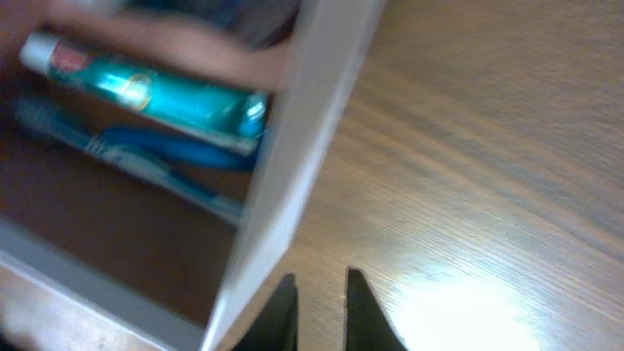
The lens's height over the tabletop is 16.5 cm.
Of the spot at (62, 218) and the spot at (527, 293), the spot at (527, 293) is lower.
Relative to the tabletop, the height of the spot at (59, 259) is 8.3 cm.
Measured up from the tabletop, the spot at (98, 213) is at 5.2 cm.
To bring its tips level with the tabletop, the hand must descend 8.5 cm.
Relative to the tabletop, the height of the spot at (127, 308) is 8.8 cm.
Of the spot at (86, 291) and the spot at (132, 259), the spot at (86, 291) is higher.
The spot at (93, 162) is 1.6 cm above the tabletop.
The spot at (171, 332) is 8.8 cm above the tabletop.
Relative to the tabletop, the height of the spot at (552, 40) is 0.0 cm.
